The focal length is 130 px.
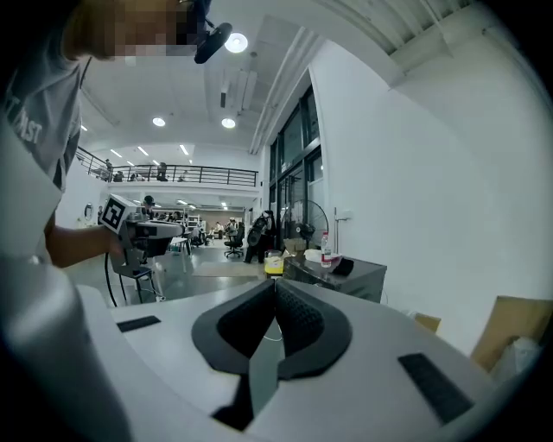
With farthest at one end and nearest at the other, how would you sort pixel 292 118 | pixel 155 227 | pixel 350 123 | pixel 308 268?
pixel 292 118, pixel 350 123, pixel 308 268, pixel 155 227

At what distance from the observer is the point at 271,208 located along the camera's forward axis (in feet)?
16.808

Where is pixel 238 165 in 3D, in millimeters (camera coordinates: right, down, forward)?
(-1825, -2529, 5955)

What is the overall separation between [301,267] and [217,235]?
620.6 centimetres

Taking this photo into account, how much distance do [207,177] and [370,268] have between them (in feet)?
20.972

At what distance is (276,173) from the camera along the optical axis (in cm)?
457.2

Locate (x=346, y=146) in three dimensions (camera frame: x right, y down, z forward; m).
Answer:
(0.823, -0.827, 1.300)

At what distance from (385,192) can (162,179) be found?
754.6cm

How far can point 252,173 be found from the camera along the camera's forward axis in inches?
241.56

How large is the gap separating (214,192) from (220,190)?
29.2 centimetres

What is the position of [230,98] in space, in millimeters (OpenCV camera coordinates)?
(-1549, -4048, 3410)

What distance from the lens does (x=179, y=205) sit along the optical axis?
19.523 feet

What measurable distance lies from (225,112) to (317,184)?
14.937 ft

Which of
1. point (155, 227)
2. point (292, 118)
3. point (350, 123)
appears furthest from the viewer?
point (292, 118)

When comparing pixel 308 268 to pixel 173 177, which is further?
pixel 173 177

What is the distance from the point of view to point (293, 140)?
140.68 inches

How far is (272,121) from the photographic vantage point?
4.073 m

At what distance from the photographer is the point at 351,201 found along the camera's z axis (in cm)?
128.3

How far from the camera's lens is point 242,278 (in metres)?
2.522

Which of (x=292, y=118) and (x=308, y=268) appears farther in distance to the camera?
(x=292, y=118)

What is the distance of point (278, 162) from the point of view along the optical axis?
14.523 ft

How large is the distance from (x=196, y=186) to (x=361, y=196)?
6002 mm

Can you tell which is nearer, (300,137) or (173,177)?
(300,137)
